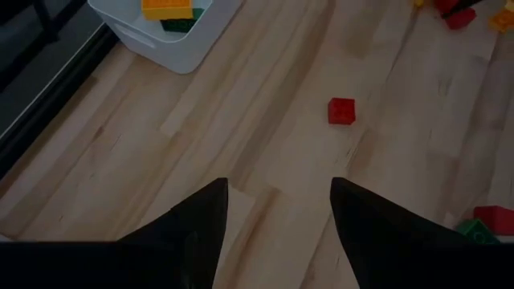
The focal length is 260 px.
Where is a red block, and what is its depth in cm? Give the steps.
Position in the image: (341, 105)
Edge pixels: (328, 111), (354, 111)
Size in pixels = 354 - 328 = 26 px
Physical size ≈ 3.5 cm
Distance = focal length · physical size / size in pixels = 260 · 3.5 / 26 = 35.0 cm
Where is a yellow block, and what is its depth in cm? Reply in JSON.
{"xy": [163, 13], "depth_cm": 34.9}
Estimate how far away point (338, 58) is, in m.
0.405
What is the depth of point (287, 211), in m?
0.332
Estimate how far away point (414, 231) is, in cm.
6.3
